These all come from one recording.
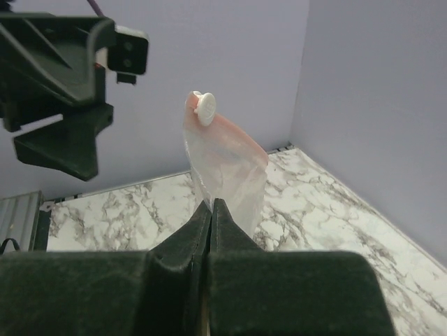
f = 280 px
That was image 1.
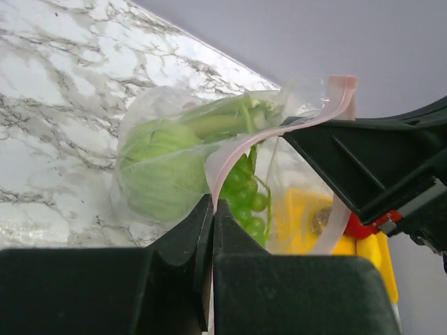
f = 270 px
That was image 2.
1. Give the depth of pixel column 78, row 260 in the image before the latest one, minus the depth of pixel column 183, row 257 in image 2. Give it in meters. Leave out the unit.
-0.035
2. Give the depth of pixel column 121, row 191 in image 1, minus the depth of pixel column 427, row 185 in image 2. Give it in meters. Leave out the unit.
0.540
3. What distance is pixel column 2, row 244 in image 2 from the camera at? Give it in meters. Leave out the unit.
0.366
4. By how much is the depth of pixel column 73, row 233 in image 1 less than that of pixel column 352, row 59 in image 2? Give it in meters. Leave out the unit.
0.138
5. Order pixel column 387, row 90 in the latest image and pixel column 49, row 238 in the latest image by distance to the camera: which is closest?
pixel column 49, row 238 in the latest image
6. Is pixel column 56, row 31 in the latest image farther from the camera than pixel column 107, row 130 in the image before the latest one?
no
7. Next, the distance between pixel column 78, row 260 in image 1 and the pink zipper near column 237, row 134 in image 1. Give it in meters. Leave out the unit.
0.163
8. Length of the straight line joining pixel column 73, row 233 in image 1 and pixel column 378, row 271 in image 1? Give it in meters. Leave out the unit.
0.625
